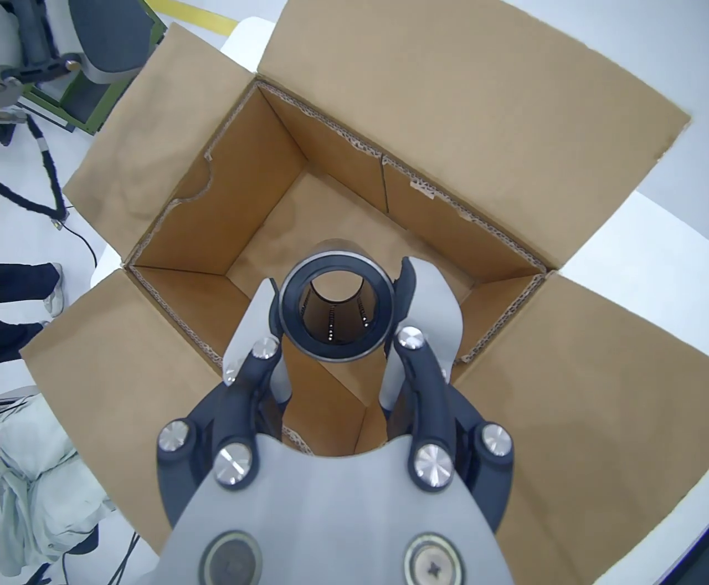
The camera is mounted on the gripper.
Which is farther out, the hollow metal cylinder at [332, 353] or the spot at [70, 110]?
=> The spot at [70, 110].
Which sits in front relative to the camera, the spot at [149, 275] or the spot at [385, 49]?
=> The spot at [385, 49].
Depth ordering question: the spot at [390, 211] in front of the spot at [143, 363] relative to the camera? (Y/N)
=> N.
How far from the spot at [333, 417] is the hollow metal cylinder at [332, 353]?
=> 21.2 centimeters.
